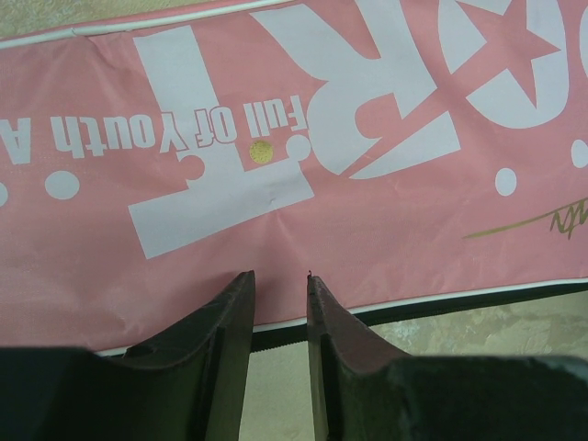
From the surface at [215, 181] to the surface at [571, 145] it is 22 cm.
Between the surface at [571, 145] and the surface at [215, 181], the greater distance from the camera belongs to the surface at [571, 145].
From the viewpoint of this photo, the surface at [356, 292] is 19 cm away.
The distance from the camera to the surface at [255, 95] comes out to 18 cm.
